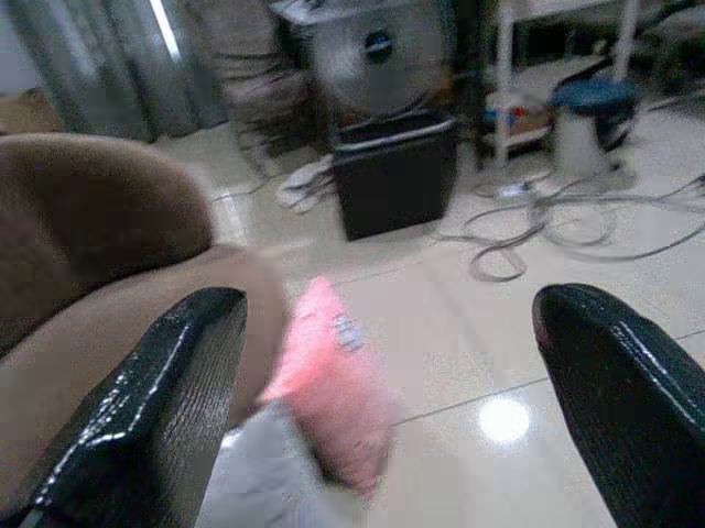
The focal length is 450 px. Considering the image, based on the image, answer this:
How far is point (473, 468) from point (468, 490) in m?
0.045

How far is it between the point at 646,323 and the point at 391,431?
3.119ft

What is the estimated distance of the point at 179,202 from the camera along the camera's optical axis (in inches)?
37.39

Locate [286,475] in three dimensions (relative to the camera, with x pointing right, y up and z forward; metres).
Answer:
(-0.092, -0.288, 0.611)

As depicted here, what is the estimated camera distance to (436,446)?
0.927m

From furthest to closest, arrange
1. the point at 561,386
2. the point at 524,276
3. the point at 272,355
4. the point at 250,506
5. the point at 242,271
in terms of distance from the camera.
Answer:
the point at 524,276, the point at 242,271, the point at 272,355, the point at 250,506, the point at 561,386

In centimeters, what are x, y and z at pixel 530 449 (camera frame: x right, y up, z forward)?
(34.7, -36.7, 88.7)

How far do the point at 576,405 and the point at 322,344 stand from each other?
2.215 feet

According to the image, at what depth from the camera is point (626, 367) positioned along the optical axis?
71 millimetres

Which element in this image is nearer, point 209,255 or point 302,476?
point 302,476

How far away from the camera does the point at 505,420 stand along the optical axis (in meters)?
0.945

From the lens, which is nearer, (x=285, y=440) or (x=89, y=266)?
(x=285, y=440)

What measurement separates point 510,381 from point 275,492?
0.630 m

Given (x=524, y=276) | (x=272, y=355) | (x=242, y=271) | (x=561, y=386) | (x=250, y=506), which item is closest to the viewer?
(x=561, y=386)

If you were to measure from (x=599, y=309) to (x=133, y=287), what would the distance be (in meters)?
0.995

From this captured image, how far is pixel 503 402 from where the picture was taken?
0.979 m

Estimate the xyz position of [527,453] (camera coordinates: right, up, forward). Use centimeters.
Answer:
(33.9, -37.3, 88.2)

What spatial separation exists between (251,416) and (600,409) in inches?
25.98

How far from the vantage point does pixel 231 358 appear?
0.096 meters

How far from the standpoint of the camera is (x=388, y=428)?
89.7cm

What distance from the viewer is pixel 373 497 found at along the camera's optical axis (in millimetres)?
861

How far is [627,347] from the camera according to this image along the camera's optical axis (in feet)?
0.237

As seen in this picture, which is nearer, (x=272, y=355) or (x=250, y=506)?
(x=250, y=506)
